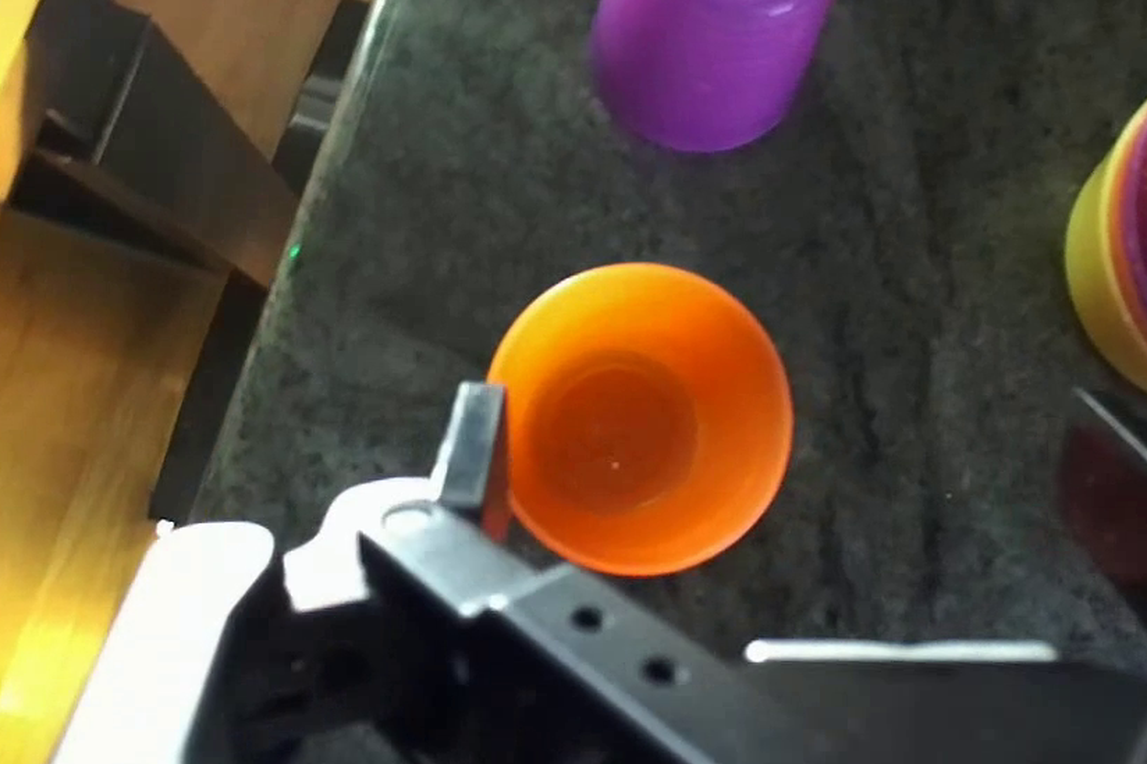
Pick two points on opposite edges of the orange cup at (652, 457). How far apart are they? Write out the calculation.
True size ≈ 7.8 cm
Edges: (618, 264), (672, 571)
Size in the image = √((672 - 618)² + (571 - 264)²) = 312 px
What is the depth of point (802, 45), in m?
0.303
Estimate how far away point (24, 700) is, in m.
1.202
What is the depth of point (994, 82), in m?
0.361
